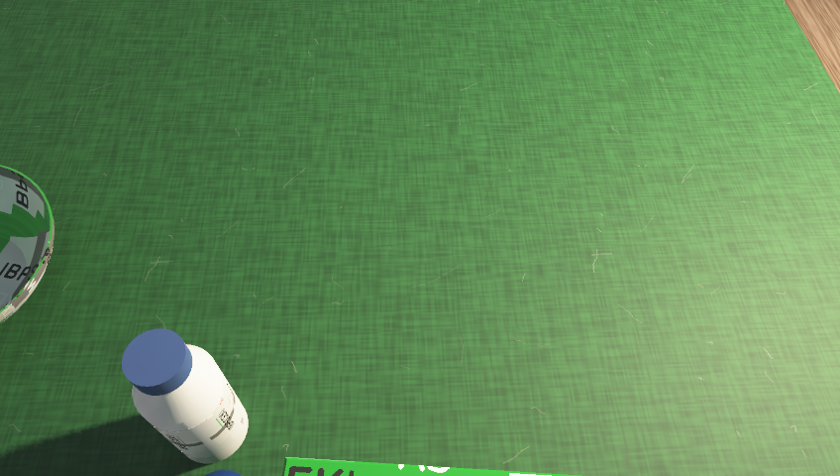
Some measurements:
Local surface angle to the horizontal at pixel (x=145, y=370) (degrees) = 0
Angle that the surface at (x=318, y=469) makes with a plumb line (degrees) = 90
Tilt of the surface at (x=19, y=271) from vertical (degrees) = 90
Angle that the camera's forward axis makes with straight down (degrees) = 33
